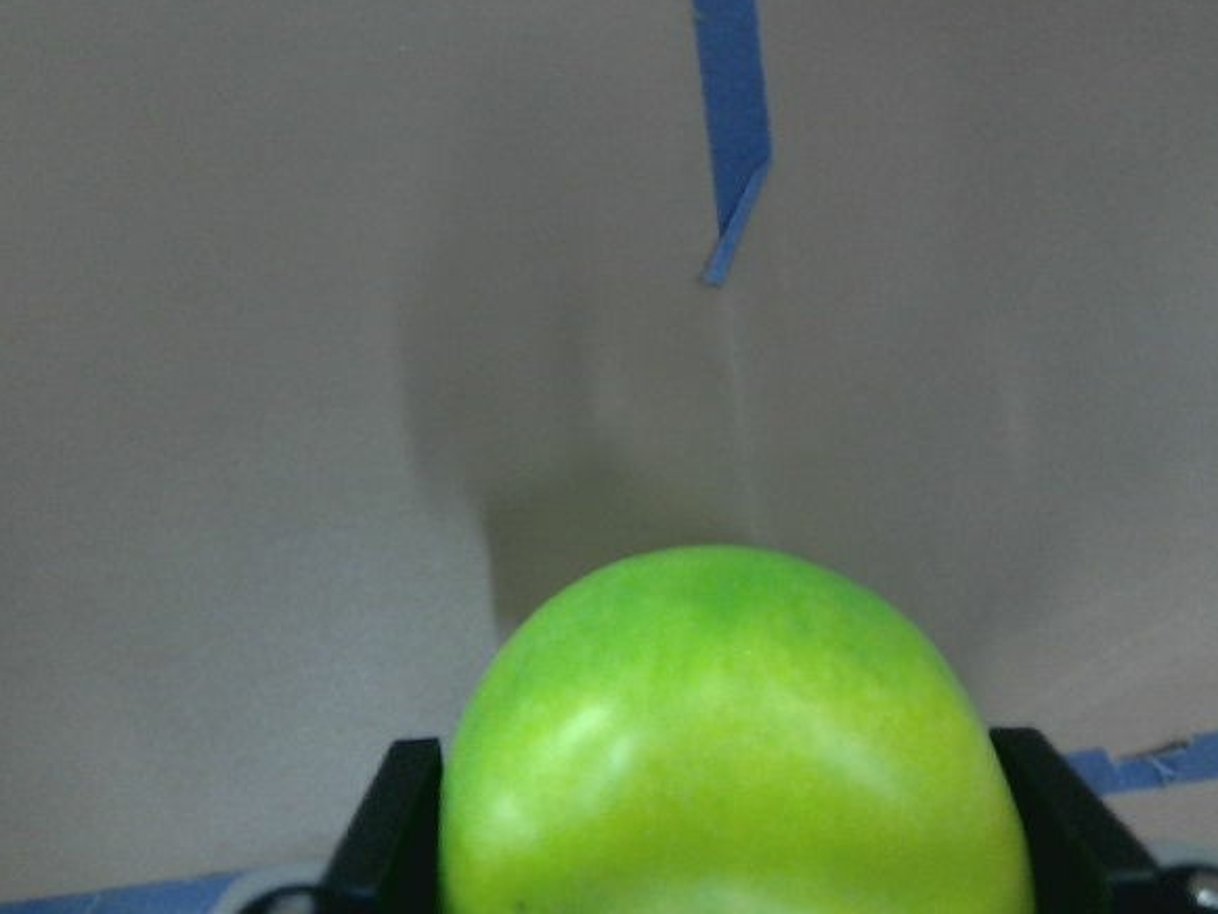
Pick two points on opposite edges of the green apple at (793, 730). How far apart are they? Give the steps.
Actual size ≈ 7.7 cm
Edges: (458, 730), (984, 730)
Size in the image = 984 − 458 = 526 px
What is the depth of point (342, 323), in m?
0.161
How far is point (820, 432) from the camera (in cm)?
16.6
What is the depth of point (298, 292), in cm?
16.0
